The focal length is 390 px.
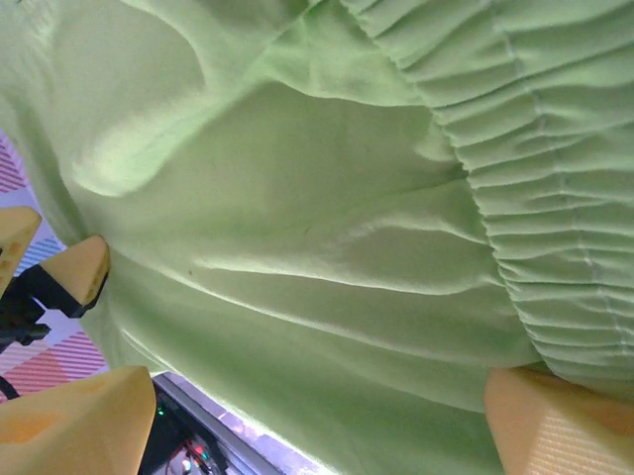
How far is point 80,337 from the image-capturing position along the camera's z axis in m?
0.694

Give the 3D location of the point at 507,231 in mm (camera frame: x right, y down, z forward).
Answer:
(37, -1, 73)

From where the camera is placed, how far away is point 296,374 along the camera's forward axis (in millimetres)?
150

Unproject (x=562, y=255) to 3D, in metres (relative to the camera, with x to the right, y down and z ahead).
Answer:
(0.045, 0.003, 0.070)

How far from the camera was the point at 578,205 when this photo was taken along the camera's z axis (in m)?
0.065

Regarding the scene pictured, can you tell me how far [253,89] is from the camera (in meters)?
0.107

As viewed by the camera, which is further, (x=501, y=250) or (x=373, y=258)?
(x=373, y=258)

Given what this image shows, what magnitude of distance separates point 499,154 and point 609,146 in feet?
0.051

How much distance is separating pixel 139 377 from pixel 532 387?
0.274ft

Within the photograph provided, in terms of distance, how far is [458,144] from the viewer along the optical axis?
0.072 m

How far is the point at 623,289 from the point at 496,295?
0.024 m

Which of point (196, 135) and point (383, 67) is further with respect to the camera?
point (196, 135)

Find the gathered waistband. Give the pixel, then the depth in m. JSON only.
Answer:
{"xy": [540, 148], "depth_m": 0.064}

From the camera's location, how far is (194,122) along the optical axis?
0.130 metres

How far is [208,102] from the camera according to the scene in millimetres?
118

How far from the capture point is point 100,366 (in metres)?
0.721

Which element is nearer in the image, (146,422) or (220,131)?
(146,422)

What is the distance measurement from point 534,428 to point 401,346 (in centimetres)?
3.9
